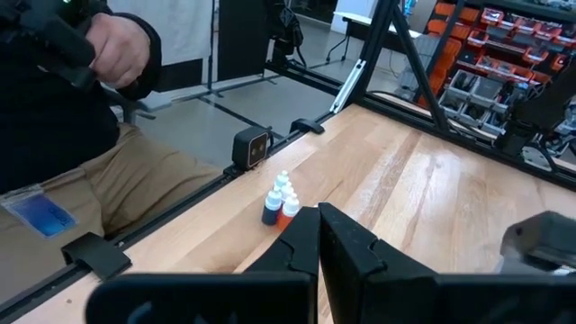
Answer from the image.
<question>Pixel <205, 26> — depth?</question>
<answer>Approx. 239.2 centimeters.</answer>
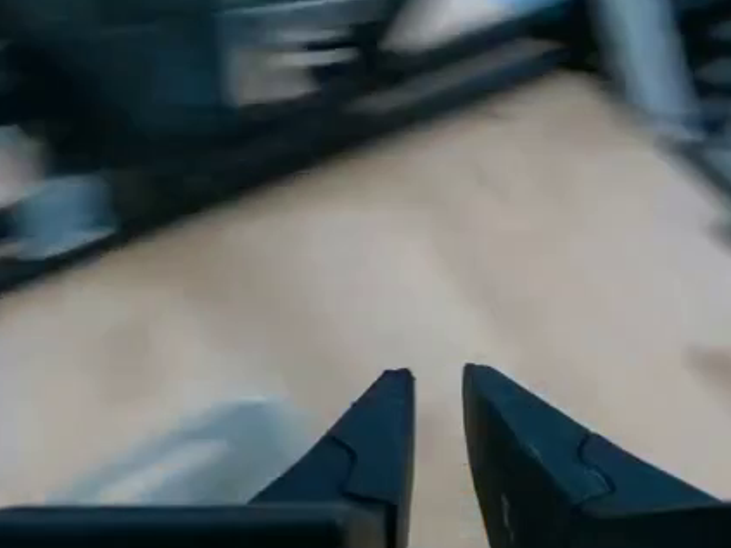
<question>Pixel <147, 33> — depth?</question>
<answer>Approx. 14.1 centimeters.</answer>
